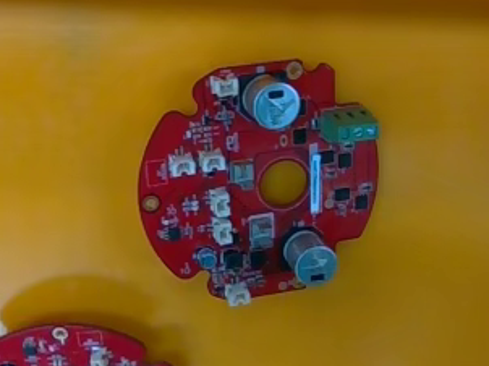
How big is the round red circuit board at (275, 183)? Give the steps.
Real size: about 9.1 cm
Edge pixels: (140, 183), (376, 183)
Apparent size = 376 - 140 = 236 px
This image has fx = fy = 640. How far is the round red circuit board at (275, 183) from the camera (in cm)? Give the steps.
Distance from the camera = focal length * real size / apparent size = 640 * 9.1 / 236 = 24.7 cm
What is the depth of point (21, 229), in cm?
25.2
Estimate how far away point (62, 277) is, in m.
0.259
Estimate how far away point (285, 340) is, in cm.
26.8
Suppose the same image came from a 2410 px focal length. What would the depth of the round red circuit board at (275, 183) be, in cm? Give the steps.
Distance from the camera = focal length * real size / apparent size = 2410 * 9.1 / 236 = 92.9 cm
